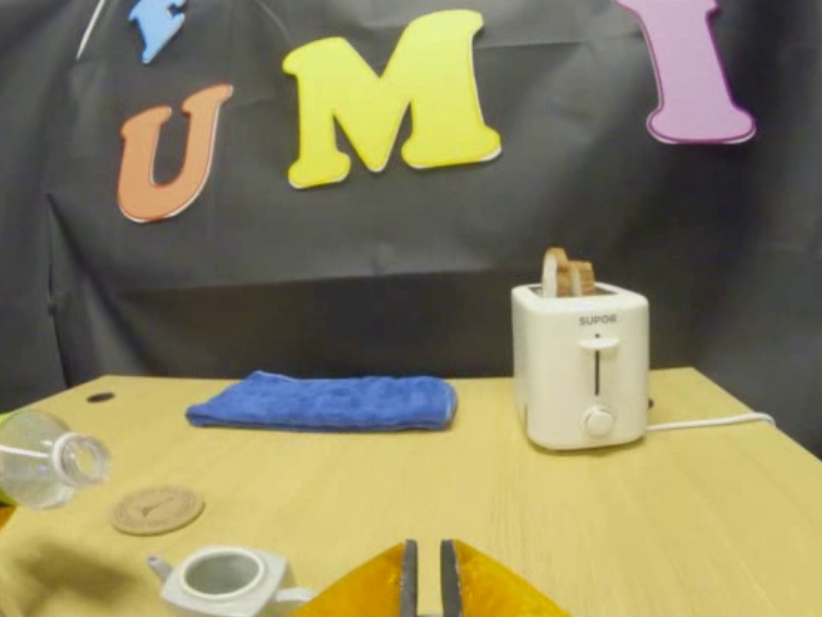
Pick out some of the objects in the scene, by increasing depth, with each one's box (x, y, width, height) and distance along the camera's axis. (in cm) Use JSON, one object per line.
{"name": "round wooden coaster", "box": [111, 486, 94, 49], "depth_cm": 34.5}
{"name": "white toaster", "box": [511, 282, 139, 168], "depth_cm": 41.9}
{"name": "blue towel", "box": [187, 372, 269, 59], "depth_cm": 60.5}
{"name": "yellow letter", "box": [282, 10, 219, 179], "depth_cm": 62.7}
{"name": "orange letter", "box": [117, 85, 115, 138], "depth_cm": 81.4}

